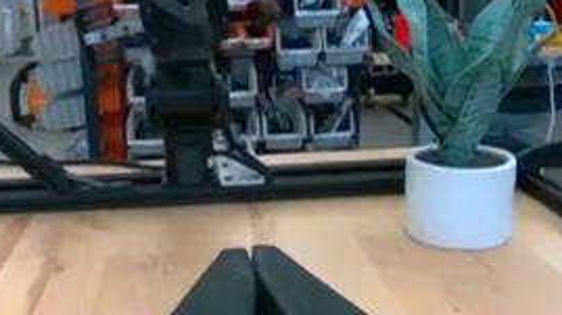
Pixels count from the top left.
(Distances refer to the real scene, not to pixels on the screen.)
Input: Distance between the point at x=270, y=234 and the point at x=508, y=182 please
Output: 20.5cm
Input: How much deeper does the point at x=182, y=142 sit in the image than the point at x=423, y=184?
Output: 10.0cm
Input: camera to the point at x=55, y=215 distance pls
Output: 66.1cm
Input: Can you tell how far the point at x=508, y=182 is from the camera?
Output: 59.3cm
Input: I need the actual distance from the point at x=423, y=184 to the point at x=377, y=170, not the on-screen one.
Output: 15.5cm
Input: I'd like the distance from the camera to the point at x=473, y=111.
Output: 57.8cm
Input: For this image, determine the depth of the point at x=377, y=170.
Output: 75.0cm
